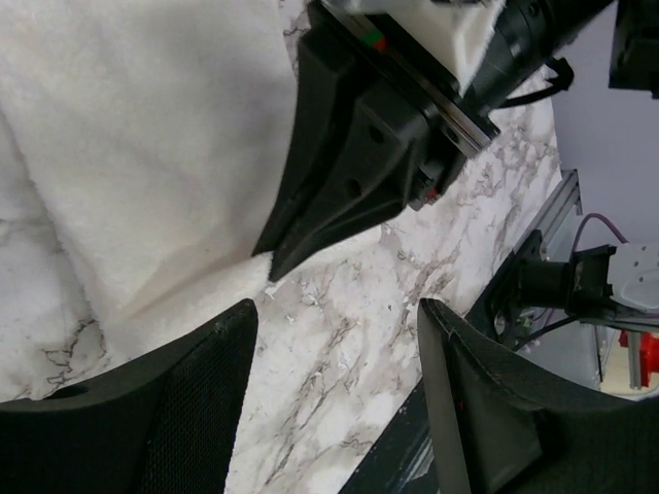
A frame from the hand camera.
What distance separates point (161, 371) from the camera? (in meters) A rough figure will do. 0.09 m.
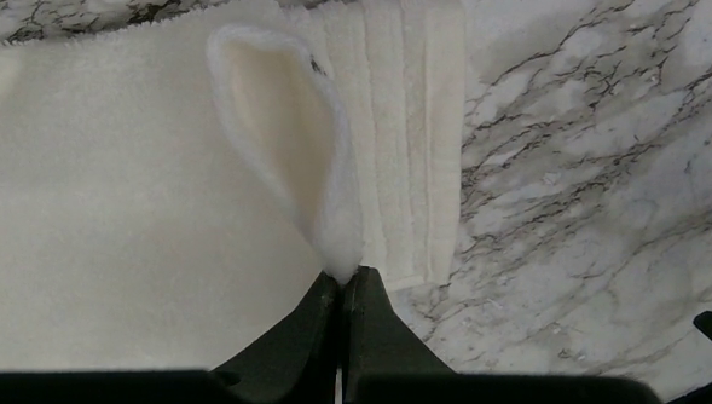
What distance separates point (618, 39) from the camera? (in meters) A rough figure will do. 0.25 m.
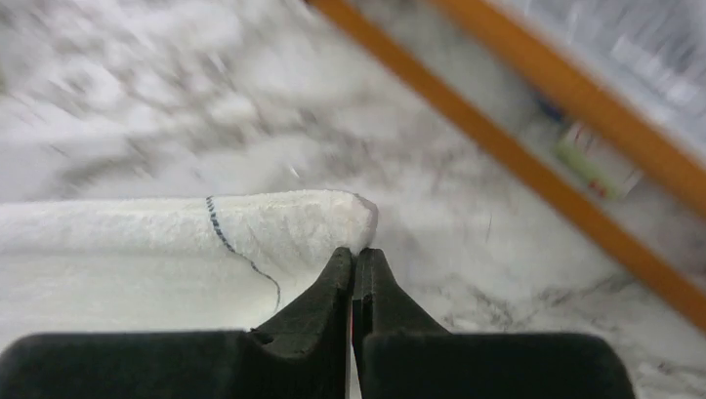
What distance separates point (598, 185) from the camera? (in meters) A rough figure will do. 0.27 m.
